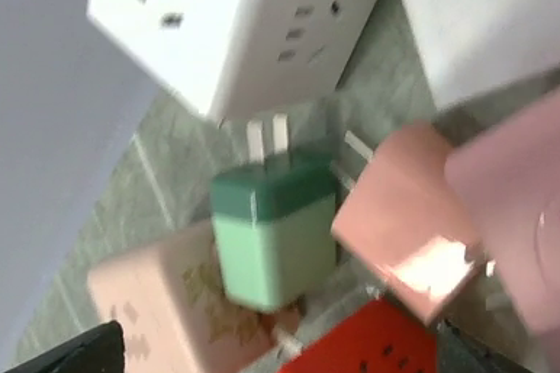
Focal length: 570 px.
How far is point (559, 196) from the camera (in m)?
0.101
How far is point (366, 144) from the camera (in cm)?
19.1
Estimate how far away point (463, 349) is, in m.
0.124
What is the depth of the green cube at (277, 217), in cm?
19.3
